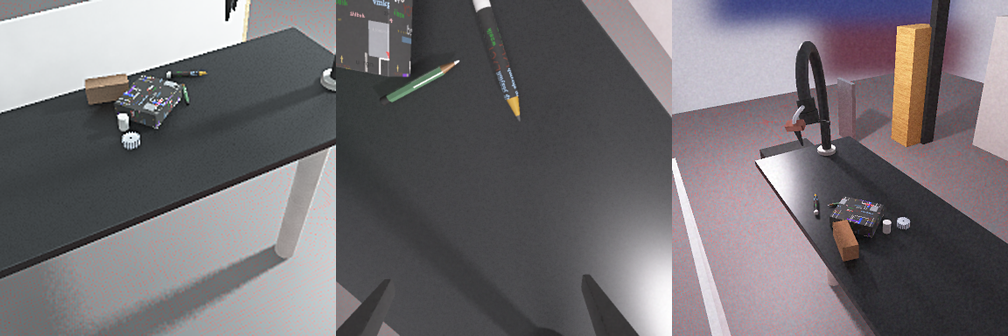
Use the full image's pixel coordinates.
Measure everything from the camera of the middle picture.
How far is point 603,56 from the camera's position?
271 mm

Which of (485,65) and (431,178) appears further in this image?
(431,178)

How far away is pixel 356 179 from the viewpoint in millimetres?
369

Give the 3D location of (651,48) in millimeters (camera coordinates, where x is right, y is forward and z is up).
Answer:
(593, 1053, 480)

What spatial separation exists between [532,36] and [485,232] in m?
0.250

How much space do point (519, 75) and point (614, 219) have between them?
20.8 cm

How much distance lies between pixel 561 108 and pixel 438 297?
343 millimetres

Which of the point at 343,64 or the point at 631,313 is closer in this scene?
the point at 343,64

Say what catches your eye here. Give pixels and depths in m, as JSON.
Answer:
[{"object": "marker", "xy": [498, 53], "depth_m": 0.272}, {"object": "pencil", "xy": [416, 83], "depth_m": 0.302}]

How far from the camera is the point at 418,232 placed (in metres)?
0.383

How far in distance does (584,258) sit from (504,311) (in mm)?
154

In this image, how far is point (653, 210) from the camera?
0.316 m

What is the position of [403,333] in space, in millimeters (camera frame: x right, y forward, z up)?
(-172, 459, -285)

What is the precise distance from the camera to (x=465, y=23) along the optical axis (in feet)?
0.925

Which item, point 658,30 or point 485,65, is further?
point 658,30

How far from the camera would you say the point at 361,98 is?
329 millimetres

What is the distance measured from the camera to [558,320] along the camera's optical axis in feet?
1.297

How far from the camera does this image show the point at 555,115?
298mm
